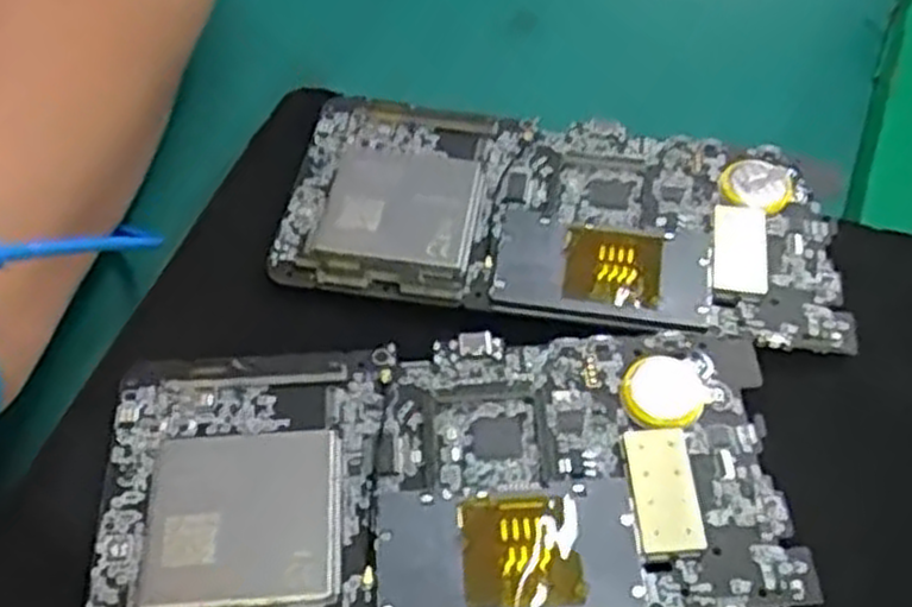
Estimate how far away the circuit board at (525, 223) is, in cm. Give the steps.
Edges: (287, 201), (841, 275)
Physical size: about 15.6 cm
Size in the image = sqrt((841 - 287)^2 + (275 - 201)^2) = 559 px
Focal length: about 930 px
Depth = focal length * physical size / size in the image = 930 * 15.6 / 559 = 26.0 cm
